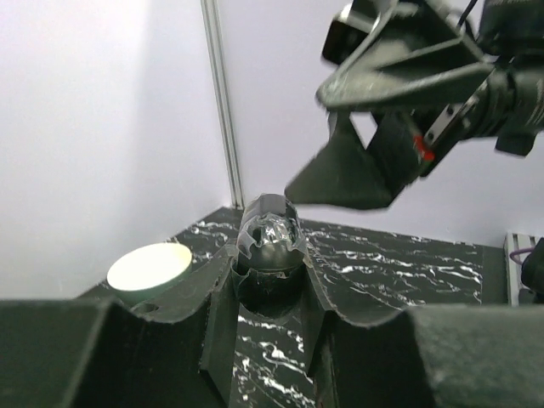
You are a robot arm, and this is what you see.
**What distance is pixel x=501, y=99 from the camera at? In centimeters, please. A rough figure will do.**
22 centimeters

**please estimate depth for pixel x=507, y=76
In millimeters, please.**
221 millimeters

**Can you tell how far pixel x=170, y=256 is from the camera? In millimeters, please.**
670 millimeters

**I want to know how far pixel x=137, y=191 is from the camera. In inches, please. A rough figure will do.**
30 inches

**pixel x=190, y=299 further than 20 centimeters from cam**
No

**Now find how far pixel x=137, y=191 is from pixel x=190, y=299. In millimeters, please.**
754 millimeters

